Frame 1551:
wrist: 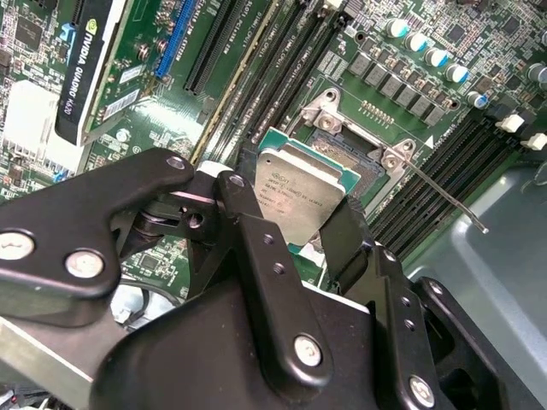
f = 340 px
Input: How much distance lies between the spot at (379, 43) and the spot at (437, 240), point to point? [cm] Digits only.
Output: 13.6
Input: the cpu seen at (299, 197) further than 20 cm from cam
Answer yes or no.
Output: no
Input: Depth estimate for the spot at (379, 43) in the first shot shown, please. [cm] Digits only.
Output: 17.3
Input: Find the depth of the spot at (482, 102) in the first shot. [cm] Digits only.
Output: 17.8
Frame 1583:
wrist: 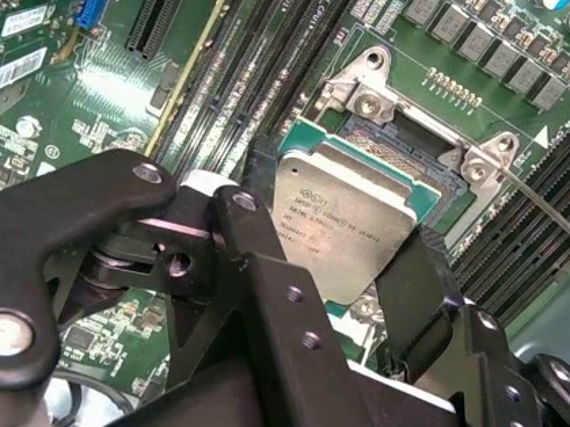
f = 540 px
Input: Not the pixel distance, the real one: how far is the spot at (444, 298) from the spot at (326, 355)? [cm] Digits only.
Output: 5.9
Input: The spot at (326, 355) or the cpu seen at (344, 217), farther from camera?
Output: cpu seen at (344, 217)
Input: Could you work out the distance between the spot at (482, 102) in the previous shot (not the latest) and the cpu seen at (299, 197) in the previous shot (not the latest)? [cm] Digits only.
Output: 11.3
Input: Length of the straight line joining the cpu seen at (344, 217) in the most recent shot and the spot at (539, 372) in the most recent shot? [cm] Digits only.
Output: 6.1
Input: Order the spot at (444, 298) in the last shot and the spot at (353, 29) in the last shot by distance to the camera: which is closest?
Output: spot at (444, 298) in the last shot
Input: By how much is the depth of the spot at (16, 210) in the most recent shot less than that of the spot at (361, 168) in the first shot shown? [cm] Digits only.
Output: 12.5
